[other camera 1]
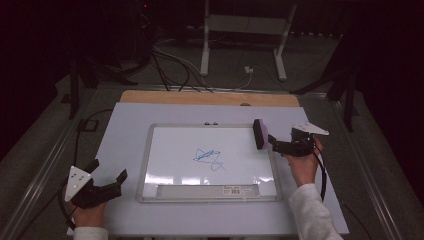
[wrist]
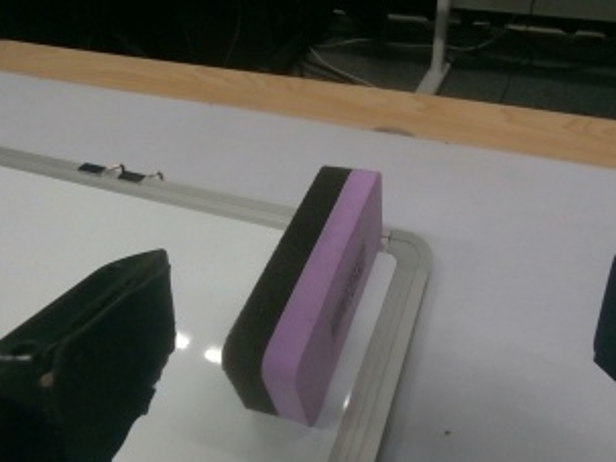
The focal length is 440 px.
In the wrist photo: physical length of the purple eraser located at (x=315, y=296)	4.4 inches
